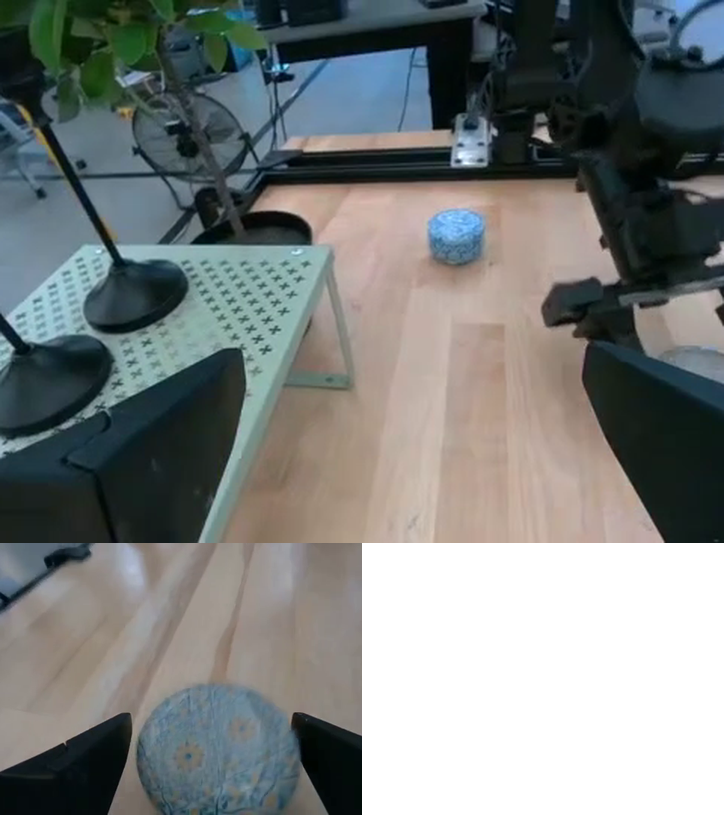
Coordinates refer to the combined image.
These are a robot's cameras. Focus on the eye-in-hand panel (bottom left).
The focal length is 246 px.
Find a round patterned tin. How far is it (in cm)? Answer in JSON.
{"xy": [219, 747], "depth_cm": 8.4}
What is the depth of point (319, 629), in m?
0.193
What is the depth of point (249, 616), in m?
0.211
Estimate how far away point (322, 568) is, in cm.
26.0
